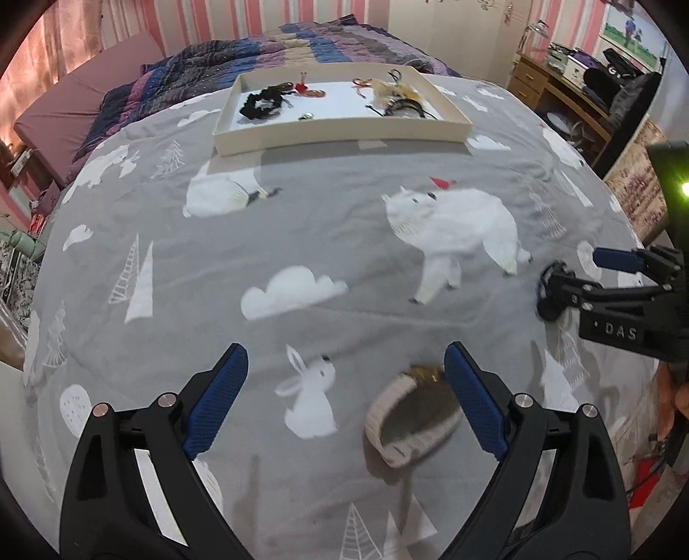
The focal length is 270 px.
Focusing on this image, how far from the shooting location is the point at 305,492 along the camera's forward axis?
0.129 meters

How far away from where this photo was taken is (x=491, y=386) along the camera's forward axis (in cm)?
7.7

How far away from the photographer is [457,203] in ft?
0.824

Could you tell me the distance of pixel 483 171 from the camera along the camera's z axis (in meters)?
0.284

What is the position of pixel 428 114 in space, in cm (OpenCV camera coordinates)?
(13.0, -24.8, 34.4)

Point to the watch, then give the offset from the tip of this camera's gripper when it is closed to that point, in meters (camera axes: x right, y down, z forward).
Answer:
(411, 415), offset (0.046, 0.060, 0.027)

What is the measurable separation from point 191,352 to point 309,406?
9.8 cm

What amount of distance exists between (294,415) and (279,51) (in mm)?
1750

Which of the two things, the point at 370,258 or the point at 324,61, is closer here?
the point at 370,258

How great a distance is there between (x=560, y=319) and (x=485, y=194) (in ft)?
0.523

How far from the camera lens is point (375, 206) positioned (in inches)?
9.54

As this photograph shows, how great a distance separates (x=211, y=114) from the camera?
1.098 feet

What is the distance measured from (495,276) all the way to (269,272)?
19.6cm

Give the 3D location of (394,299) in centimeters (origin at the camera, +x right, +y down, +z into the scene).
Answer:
(3.8, 1.9, 19.9)

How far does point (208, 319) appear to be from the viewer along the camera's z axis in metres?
0.185

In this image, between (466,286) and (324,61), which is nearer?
(466,286)

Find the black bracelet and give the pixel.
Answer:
[548,297]

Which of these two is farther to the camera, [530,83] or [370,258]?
[530,83]

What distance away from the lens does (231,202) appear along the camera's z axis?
24.2cm
